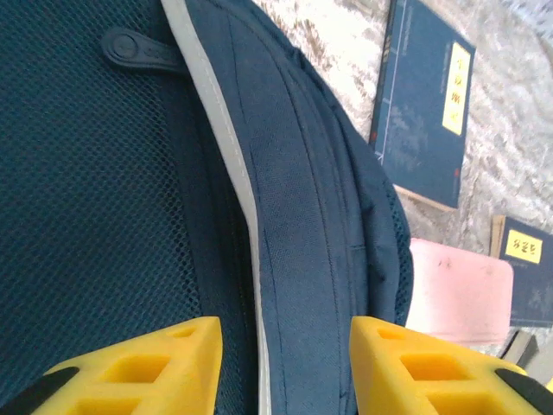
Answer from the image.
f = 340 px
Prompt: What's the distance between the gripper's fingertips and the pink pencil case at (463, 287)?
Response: Roughly 29.4 centimetres.

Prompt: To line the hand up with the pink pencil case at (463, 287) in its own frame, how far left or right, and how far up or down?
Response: Right: 17.6 centimetres; down: 13.9 centimetres.

